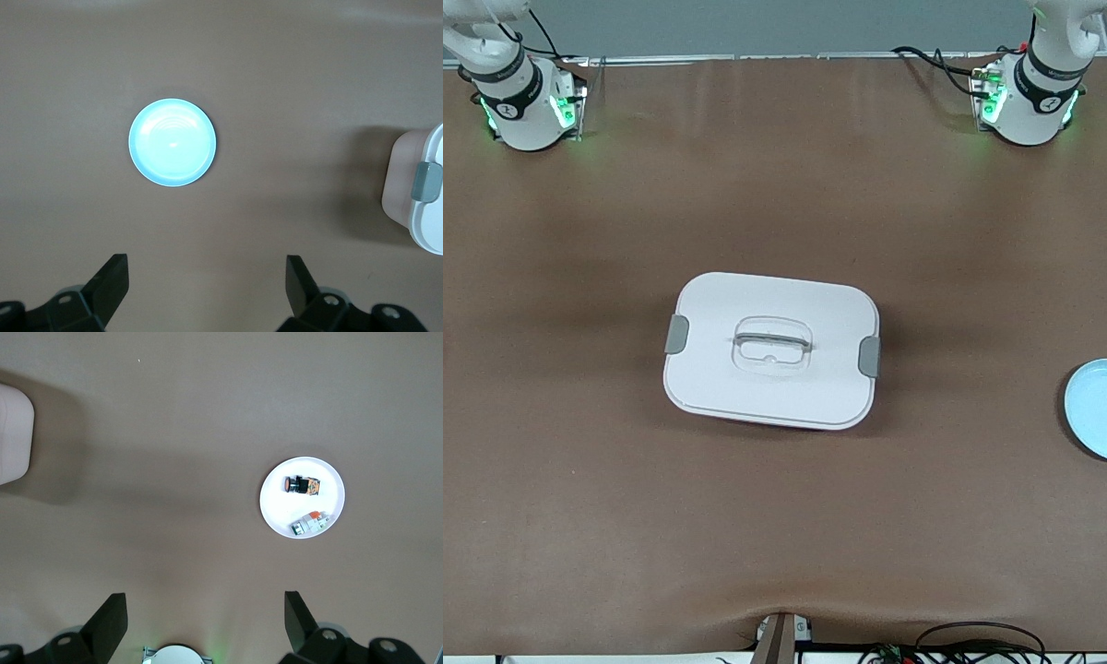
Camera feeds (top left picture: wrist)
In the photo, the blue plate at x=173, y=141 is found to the left of the gripper.
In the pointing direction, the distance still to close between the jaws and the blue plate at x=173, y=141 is 42.0 cm.
